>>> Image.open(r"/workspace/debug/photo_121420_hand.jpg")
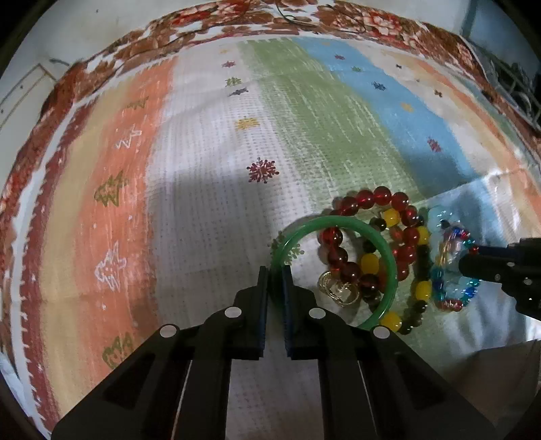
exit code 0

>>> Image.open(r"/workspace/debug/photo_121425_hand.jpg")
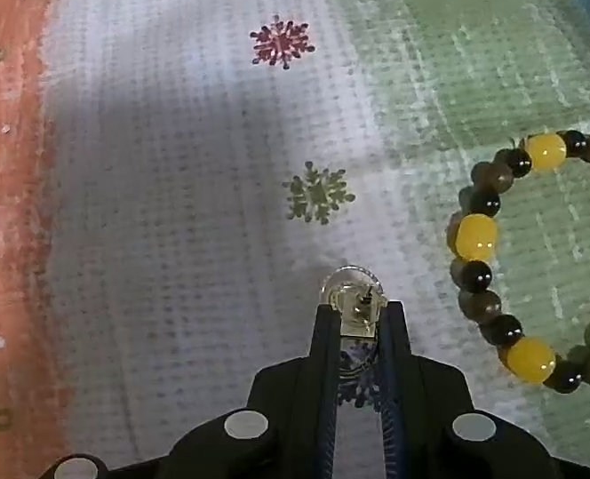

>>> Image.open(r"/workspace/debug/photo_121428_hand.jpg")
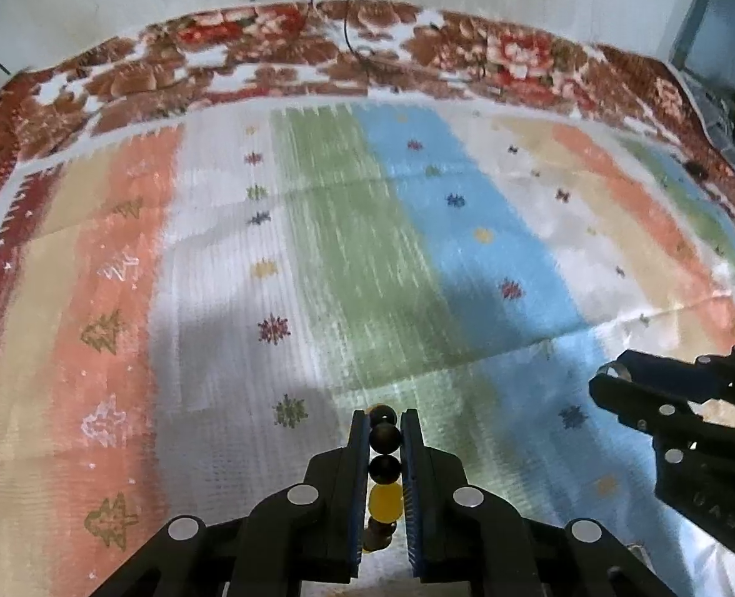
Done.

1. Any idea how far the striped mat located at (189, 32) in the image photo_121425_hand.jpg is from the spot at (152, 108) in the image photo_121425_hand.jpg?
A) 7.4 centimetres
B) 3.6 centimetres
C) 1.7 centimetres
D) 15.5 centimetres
B
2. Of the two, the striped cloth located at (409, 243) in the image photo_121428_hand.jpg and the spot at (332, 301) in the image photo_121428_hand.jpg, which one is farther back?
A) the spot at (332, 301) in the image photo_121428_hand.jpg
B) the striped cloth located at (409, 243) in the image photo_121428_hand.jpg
B
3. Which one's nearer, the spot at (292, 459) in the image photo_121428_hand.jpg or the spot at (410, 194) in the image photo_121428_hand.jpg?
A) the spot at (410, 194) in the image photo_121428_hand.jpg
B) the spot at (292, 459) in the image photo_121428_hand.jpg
B
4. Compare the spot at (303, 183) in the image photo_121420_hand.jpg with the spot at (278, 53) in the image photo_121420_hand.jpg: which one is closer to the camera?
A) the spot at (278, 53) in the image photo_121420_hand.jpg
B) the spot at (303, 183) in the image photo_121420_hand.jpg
B
